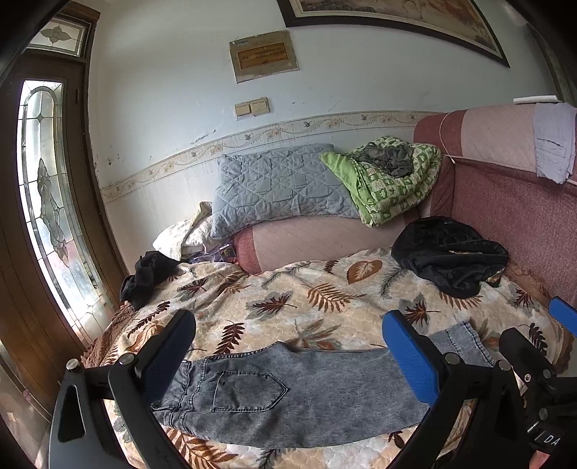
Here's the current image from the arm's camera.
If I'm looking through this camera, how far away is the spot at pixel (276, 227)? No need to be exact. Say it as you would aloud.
eight hundred seventy millimetres
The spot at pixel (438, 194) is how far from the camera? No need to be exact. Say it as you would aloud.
seven hundred eighty millimetres
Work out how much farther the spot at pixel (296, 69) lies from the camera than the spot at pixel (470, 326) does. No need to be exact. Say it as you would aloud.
five hundred twenty-seven millimetres
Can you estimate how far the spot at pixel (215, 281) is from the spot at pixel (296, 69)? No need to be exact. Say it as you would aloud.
one thousand eighty-nine millimetres
